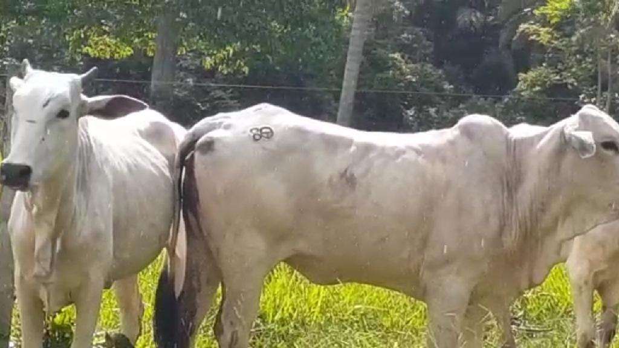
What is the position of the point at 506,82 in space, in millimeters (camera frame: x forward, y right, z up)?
(31562, 5049, 2350)

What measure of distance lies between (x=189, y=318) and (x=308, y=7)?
19.7 m

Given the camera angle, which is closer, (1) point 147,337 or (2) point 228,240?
(2) point 228,240

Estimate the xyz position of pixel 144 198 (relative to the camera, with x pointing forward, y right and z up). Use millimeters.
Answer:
(6113, -819, -122)

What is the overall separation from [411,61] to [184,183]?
2434 cm

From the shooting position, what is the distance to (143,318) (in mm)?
7344

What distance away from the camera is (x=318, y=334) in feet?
23.9

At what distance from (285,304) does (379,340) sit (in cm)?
77

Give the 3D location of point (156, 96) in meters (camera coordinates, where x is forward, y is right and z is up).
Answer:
(23.50, -2.93, 1.48)

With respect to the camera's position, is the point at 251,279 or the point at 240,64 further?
the point at 240,64

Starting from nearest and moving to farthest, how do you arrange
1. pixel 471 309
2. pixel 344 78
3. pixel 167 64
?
pixel 471 309 → pixel 344 78 → pixel 167 64

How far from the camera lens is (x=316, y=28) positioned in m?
25.6

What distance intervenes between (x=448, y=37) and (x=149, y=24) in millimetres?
10675

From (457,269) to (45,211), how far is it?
2.09 meters

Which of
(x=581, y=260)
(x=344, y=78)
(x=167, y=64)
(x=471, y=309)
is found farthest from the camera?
(x=167, y=64)

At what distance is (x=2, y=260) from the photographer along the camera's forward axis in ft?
18.9

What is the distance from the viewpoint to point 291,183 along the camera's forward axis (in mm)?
6027

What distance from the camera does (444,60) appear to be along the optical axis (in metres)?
32.4

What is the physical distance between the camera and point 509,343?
6.80 meters

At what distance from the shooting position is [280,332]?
745 centimetres

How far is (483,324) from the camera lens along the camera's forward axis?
21.5 feet

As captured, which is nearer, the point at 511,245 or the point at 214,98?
the point at 511,245

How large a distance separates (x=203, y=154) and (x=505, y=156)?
62.7 inches
